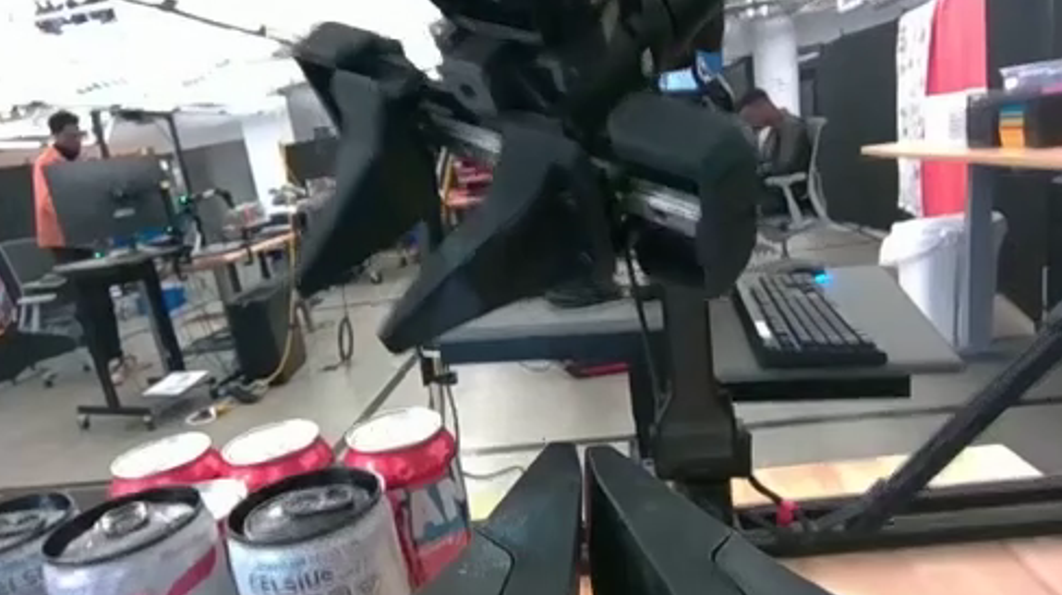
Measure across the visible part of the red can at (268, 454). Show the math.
Real span ≈ 5.0 cm
Edges: (229, 468), (319, 437)
Span in the image = √((319 - 229)² + (468 - 437)²) = 95 px
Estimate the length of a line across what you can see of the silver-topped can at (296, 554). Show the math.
Real span ≈ 5.5 cm
Edges: (232, 568), (396, 533)
Span in the image = √((396 - 232)² + (568 - 533)²) = 168 px
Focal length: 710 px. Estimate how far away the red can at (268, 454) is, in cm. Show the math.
Depth = focal length · real span / span in the image = 710 · 5.0 / 95 = 37.4 cm
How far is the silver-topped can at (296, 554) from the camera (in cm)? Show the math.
Depth = focal length · real span / span in the image = 710 · 5.5 / 168 = 23.2 cm
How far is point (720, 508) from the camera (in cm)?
67.8
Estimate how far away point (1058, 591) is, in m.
0.57
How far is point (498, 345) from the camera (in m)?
1.08
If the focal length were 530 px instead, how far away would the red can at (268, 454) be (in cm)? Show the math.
Depth = focal length · real span / span in the image = 530 · 5.0 / 95 = 27.9 cm
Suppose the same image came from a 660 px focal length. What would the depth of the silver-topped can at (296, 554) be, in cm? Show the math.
Depth = focal length · real span / span in the image = 660 · 5.5 / 168 = 21.6 cm
